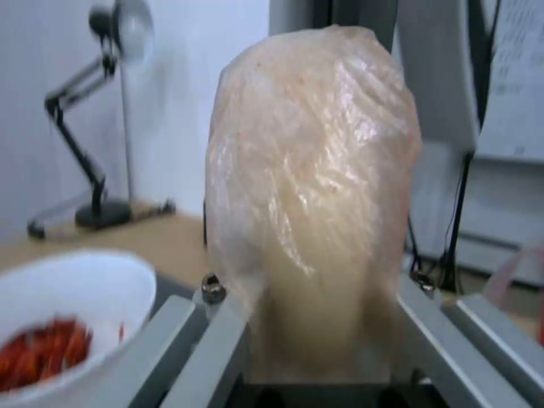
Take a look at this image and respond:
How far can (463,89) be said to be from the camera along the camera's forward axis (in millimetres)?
1279

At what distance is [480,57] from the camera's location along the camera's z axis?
1364 mm

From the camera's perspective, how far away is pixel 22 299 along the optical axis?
1.262 ft

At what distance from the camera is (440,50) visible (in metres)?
1.33

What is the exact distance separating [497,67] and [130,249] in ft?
8.65

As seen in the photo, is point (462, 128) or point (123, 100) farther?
point (462, 128)

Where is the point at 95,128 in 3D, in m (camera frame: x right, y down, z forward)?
(-0.613, -0.197, 0.943)

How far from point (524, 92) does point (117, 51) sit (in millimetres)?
2663

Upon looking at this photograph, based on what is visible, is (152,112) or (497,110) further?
(497,110)

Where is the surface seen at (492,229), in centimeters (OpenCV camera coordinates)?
(192.9, 16.7, 241.7)

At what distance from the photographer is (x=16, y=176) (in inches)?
37.67

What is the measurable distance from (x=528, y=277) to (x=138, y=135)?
9.982 ft

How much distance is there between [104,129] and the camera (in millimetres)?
930

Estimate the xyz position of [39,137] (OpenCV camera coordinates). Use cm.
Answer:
(-86.1, -18.6, 100.4)

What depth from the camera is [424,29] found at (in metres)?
1.40

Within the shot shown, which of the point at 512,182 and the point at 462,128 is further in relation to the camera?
the point at 512,182

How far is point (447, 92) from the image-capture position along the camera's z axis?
138.8 centimetres

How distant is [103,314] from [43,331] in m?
0.08

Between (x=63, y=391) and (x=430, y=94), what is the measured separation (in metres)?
1.77

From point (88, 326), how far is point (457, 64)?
1.54 metres

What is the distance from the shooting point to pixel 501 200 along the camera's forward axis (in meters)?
2.34

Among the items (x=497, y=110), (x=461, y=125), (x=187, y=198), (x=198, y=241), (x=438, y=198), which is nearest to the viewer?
(x=198, y=241)

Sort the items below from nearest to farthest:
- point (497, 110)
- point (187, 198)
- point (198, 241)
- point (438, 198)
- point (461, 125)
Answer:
point (198, 241) < point (187, 198) < point (461, 125) < point (497, 110) < point (438, 198)
